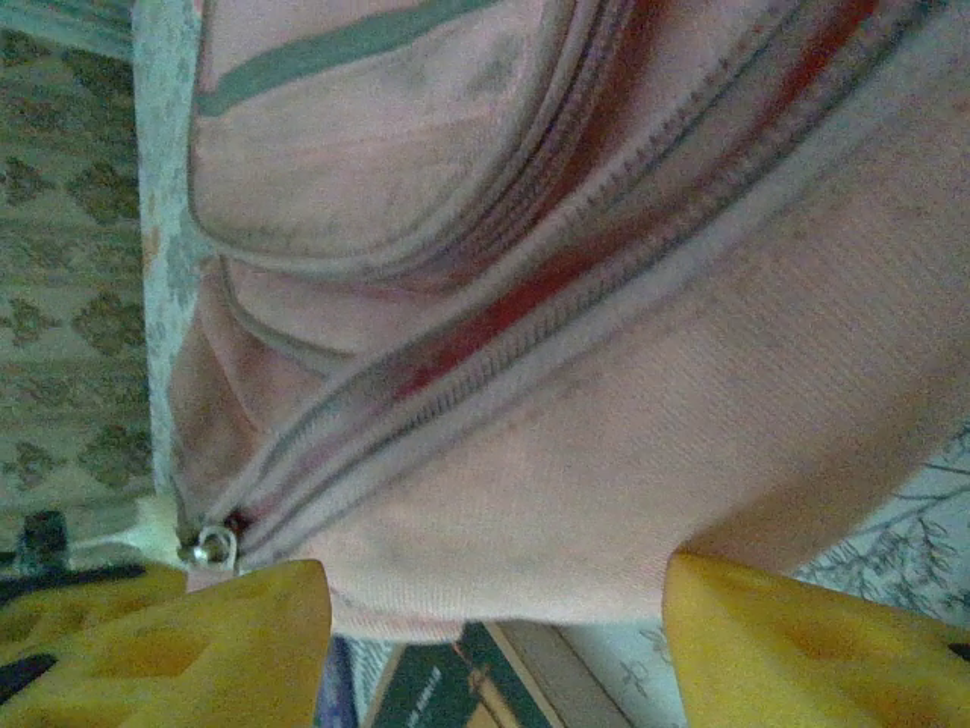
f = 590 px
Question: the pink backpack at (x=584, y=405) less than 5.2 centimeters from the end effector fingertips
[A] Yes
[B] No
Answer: A

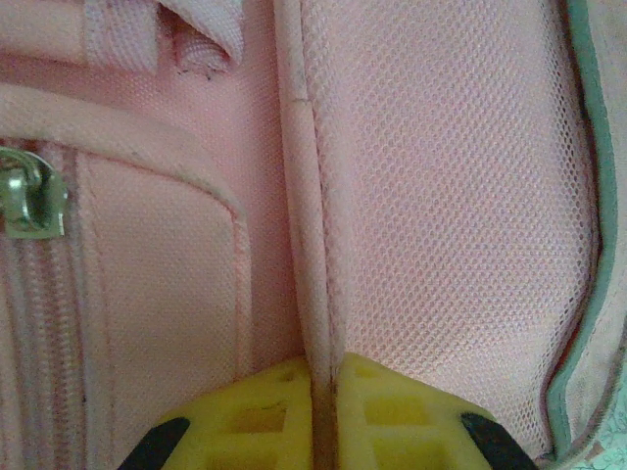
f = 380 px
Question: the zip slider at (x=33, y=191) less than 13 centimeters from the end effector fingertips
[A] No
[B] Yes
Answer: B

